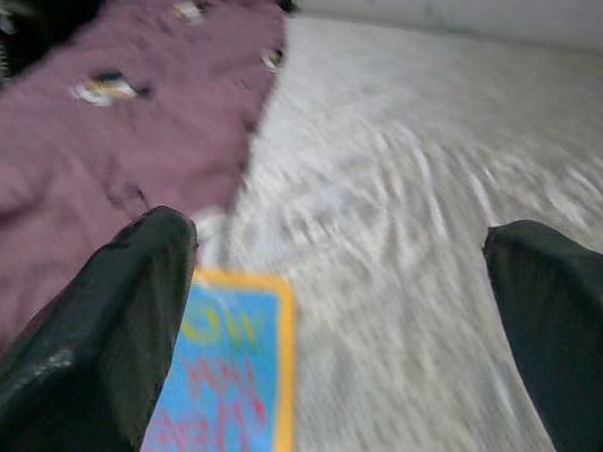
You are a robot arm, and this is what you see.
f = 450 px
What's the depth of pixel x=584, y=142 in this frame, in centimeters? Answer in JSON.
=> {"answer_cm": 81.9}
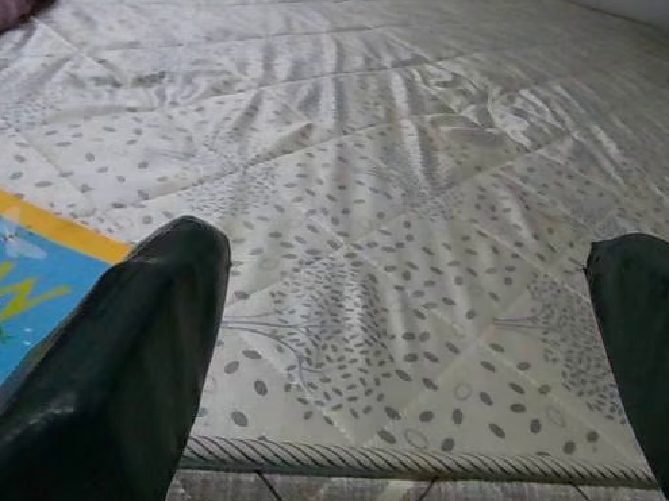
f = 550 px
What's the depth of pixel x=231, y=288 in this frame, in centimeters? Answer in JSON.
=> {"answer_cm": 29.0}
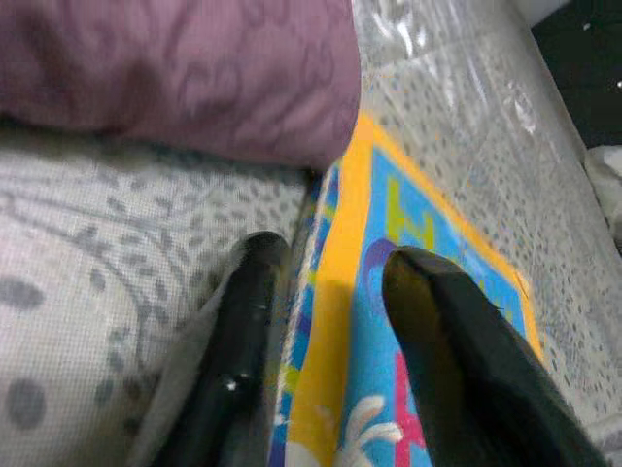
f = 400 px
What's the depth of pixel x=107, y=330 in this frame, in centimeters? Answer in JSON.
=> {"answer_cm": 8.4}
